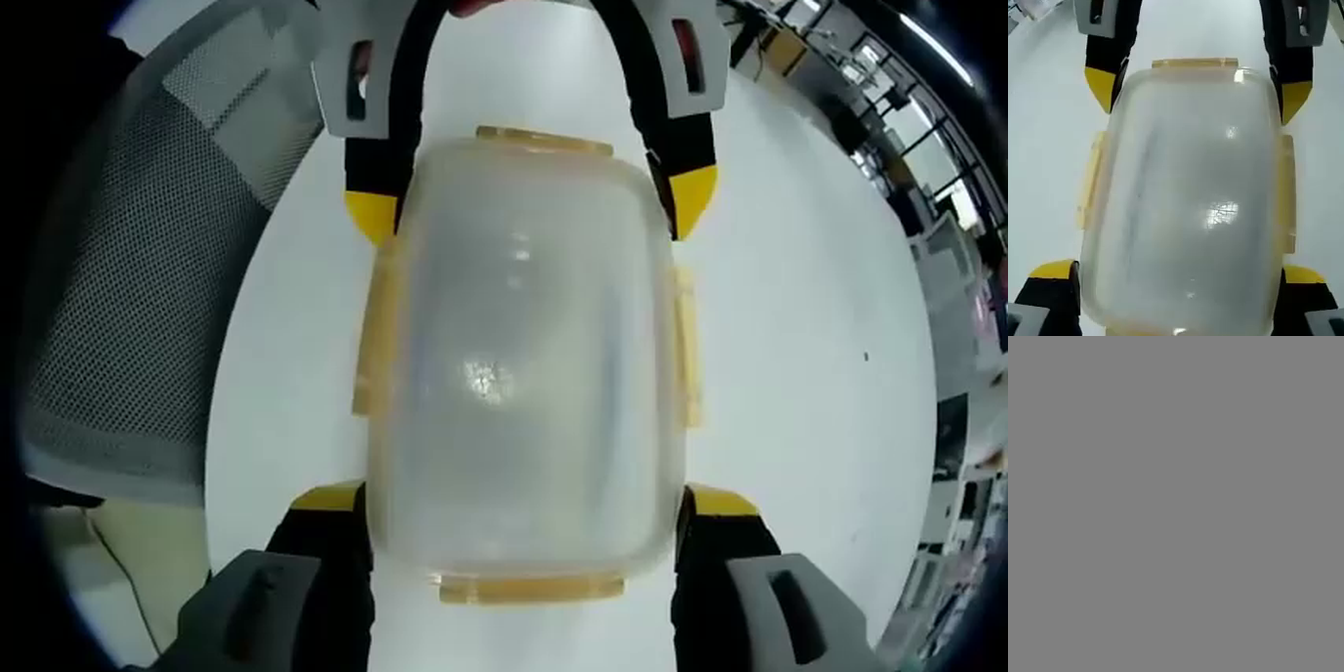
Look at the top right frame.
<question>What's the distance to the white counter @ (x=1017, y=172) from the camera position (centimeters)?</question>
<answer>approx. 23.2 cm</answer>
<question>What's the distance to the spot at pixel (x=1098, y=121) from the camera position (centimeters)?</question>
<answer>approx. 22.4 cm</answer>
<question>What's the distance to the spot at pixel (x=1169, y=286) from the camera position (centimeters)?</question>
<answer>approx. 11.9 cm</answer>
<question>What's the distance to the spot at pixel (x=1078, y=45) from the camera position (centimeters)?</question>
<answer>approx. 30.4 cm</answer>
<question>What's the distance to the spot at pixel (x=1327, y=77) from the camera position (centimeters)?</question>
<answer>approx. 18.8 cm</answer>
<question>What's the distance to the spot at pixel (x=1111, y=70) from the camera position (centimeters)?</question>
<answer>approx. 10.4 cm</answer>
